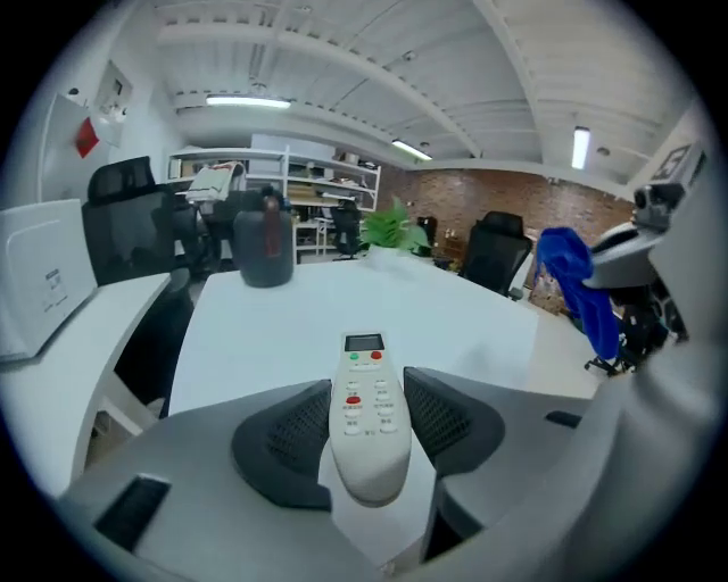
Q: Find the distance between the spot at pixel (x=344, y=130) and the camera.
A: 2.86 meters
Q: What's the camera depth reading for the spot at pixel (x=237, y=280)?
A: 0.38 meters
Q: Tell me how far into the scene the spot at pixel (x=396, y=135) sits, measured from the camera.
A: 3.15 meters
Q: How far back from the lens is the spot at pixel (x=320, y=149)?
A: 3.51 meters
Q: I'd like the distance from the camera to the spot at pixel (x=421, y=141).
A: 3.20 meters
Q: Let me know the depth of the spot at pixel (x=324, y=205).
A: 2.93 meters
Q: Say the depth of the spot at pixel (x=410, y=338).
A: 0.27 meters
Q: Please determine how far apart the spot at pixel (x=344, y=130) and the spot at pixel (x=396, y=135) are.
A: 1.21 meters
